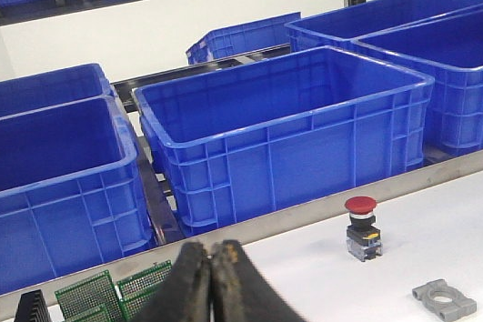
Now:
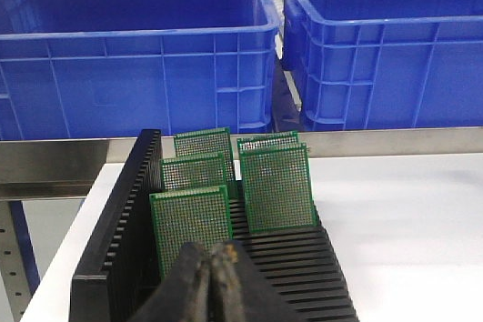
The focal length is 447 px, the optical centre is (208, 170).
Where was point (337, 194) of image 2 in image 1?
hidden
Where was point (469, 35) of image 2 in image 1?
[294, 130]
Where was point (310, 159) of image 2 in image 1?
hidden
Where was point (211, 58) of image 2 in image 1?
[79, 199]
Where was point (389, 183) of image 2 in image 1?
[267, 268]
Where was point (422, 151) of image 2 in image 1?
[288, 228]
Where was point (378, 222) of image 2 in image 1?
hidden
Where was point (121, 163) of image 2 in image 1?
[10, 319]
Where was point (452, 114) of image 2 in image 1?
[302, 191]
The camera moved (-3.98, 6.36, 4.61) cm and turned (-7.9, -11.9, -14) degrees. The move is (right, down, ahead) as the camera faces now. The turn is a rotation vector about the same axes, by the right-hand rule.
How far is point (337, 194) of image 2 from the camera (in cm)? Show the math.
In image 1: hidden, so can't triangulate
Depth ≈ 51.7 cm
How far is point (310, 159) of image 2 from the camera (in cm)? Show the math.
In image 1: hidden, so can't triangulate
Depth ≈ 59.4 cm
